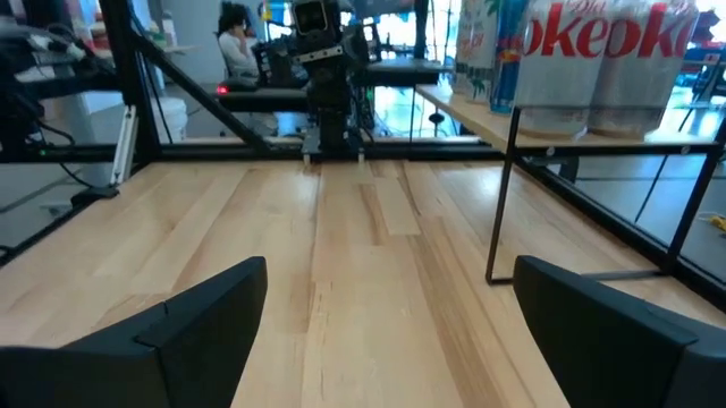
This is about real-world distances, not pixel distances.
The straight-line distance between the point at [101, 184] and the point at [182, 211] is 11.3 inches.
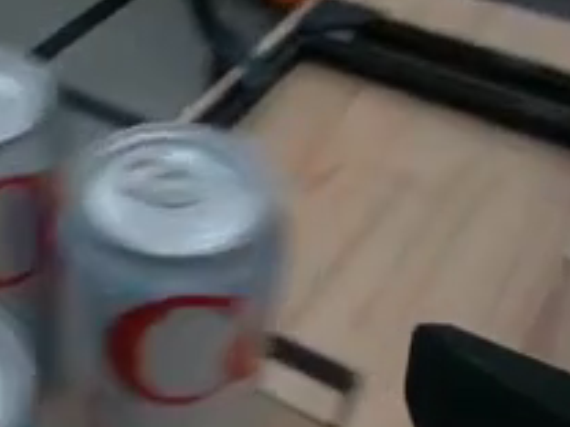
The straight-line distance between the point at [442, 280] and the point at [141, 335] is 15.9 inches.
